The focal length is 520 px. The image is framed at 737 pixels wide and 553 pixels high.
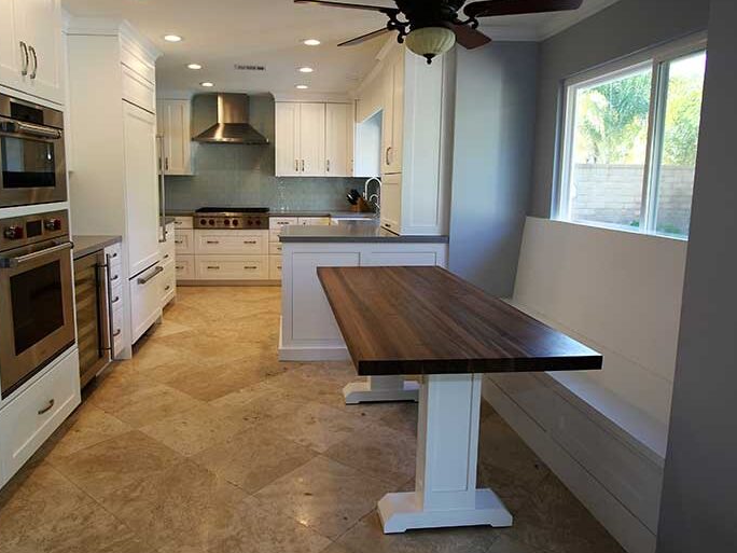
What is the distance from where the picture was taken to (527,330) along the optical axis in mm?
1943

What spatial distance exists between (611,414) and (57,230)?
103 inches

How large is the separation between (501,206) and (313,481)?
2.42 metres

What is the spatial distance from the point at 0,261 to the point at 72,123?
1907mm

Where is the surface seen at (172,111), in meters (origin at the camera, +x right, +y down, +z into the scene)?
(-2.44, -2.06, 6.19)

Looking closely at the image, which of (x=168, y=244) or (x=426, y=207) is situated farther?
(x=168, y=244)

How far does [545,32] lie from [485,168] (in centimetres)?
99

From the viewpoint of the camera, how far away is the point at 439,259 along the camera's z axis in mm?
3907

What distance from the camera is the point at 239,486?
2.29 m

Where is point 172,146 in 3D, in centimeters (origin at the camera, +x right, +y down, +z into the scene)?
(-246, -164, 626)

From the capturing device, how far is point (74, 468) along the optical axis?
236 centimetres

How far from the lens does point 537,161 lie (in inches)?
149

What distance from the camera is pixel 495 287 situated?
397 cm

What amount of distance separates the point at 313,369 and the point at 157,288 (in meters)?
1.77

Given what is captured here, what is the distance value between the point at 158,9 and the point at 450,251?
2.58 meters

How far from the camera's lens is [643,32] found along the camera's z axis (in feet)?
8.83

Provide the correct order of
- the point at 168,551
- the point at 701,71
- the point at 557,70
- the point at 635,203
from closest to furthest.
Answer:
the point at 168,551 → the point at 701,71 → the point at 635,203 → the point at 557,70

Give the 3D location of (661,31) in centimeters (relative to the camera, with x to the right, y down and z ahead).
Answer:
(141, -119, 257)

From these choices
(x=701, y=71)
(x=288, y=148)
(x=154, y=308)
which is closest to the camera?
(x=701, y=71)

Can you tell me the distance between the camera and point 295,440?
2.72 metres

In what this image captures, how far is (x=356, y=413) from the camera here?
3071 mm

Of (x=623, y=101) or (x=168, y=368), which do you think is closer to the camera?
(x=623, y=101)

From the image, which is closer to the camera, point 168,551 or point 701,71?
point 168,551
